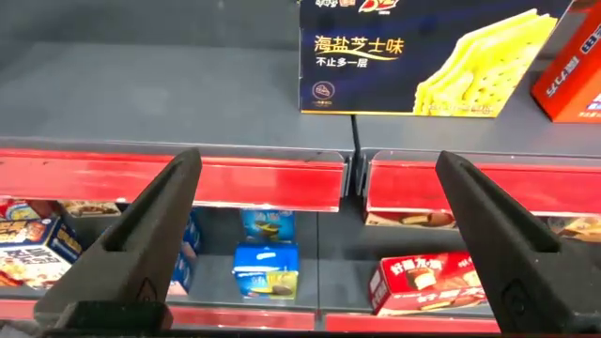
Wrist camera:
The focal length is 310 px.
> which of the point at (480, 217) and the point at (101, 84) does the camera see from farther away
The point at (101, 84).
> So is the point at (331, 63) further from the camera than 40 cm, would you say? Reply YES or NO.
NO.
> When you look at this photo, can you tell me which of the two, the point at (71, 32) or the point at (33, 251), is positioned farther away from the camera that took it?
The point at (33, 251).
